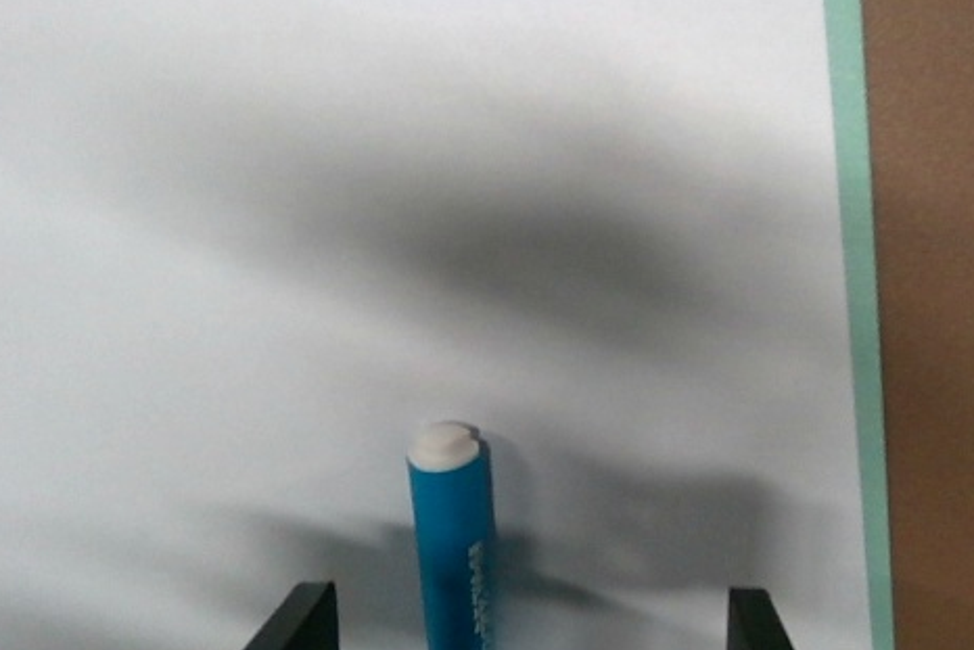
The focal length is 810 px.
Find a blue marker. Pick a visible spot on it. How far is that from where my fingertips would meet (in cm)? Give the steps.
Where the fingertips would meet: at (539, 619), depth: about 16.4 cm
Blue marker: at (460, 636), depth: about 17.8 cm
Ahead = object depth - fingertip depth = 17.8 - 16.4 = 1.4 cm
Right of the fingertips: about -1.8 cm
Down from the fingertips: about 0.9 cm
Distance = sqrt(ahead^2 + right^2 + down^2) = sqrt(1.4^2 + (-1.8)^2 + 0.9^2) = 2.5 cm
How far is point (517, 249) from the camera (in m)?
0.170
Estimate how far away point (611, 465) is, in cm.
18.3
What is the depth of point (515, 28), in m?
0.160
